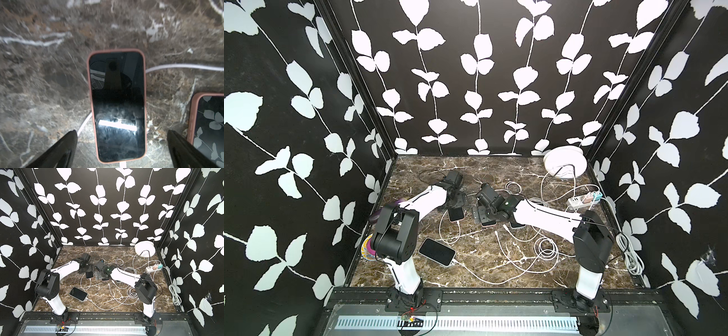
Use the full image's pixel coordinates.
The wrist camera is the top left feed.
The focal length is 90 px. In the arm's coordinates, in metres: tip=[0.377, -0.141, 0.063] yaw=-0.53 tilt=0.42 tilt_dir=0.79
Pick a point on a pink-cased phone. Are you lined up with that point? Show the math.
Pink-cased phone: pixel (117, 105)
Where the gripper would land: (118, 117)
Gap right in the image ≈ -0.001 m
Gap up in the image ≈ 0.018 m
Image right, in the arm's axes = (cos(yaw), sin(yaw)) = (cos(-0.53), sin(-0.53)) = (0.863, -0.506)
Image up, in the arm's axes = (-sin(yaw), cos(yaw)) = (0.506, 0.863)
Move = gap right · image right + gap up · image up = -0.001 · (0.863, -0.506) + 0.018 · (0.506, 0.863) = (0.008, 0.016) m
Target = tip + move = (0.377, -0.141) + (0.008, 0.016) = (0.385, -0.125) m
Distance to move = √(0.008² + 0.016²) = 0.018 m
Lined up (within 0.02 m)? 0.018 < 0.02, so yes
